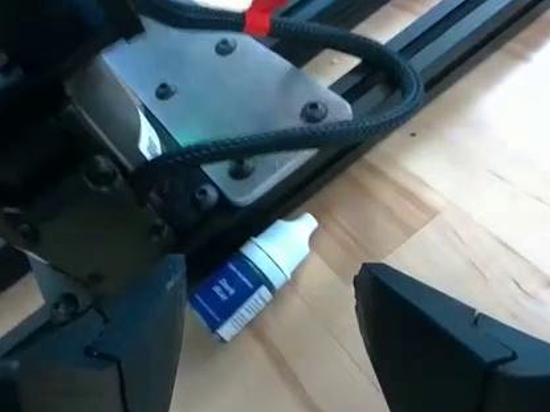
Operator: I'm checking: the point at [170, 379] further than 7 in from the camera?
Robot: No
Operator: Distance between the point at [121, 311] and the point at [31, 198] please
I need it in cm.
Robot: 4.4
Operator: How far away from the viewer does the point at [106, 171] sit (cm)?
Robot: 10.1
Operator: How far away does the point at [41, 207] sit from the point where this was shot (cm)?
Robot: 9.6
